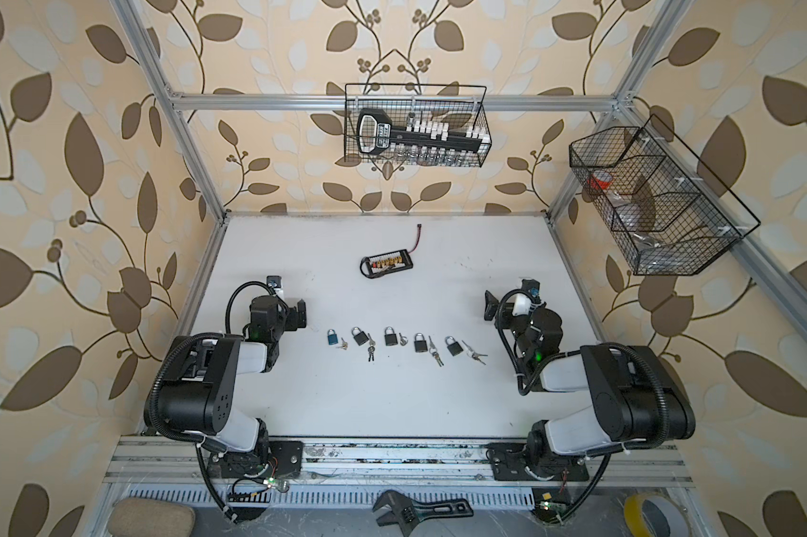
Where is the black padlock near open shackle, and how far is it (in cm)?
(390, 339), 93.5 cm
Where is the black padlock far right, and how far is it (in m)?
(454, 347), 0.919 m
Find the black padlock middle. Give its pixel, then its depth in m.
(421, 345), 0.921 m
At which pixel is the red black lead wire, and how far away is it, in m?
(419, 226), 1.194 m
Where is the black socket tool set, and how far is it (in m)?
(376, 134), 0.864 m
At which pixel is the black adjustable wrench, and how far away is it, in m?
(404, 514), 0.682 m
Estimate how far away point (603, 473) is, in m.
0.702
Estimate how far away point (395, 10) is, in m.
0.787
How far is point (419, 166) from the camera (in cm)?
112.4
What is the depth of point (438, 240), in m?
1.172
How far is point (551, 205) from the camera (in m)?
1.232
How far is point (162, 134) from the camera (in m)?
0.944
